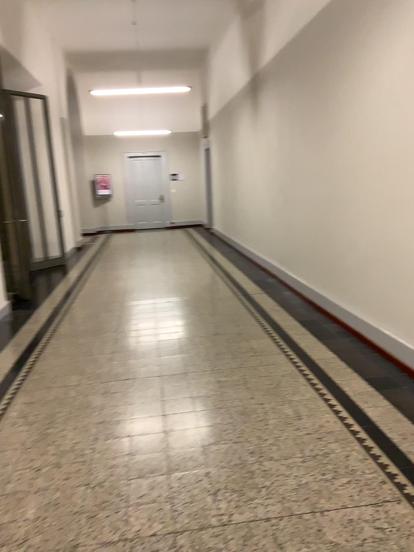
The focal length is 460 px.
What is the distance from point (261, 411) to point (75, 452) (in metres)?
1.12

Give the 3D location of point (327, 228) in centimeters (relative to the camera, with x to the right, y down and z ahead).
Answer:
(117, -40, 440)

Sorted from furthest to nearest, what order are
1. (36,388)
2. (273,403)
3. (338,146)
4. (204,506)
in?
(338,146) > (36,388) > (273,403) > (204,506)

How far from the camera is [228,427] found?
8.81 ft

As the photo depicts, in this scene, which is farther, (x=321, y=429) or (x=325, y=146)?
(x=325, y=146)

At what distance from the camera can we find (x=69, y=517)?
6.61 feet

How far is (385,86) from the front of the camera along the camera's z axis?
10.5 ft

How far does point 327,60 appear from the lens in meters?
4.16

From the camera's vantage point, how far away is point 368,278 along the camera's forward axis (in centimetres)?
368

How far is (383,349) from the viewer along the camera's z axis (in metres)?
3.52

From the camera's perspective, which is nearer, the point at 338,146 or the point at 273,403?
the point at 273,403

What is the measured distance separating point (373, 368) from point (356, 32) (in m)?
2.60

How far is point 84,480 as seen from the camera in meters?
2.26

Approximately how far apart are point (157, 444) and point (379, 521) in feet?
3.88

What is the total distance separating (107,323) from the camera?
4754 mm

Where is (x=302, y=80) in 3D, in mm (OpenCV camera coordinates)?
(1020, -2025, 4871)

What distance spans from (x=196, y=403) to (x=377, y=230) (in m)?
1.86

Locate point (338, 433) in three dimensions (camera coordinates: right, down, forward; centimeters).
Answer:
(74, 92, 257)

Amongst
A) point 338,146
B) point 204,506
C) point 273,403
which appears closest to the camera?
point 204,506

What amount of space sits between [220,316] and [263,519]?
290 centimetres

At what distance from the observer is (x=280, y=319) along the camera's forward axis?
4.61 m

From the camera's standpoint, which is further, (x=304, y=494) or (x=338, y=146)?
(x=338, y=146)

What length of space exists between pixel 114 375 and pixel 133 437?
36.5 inches
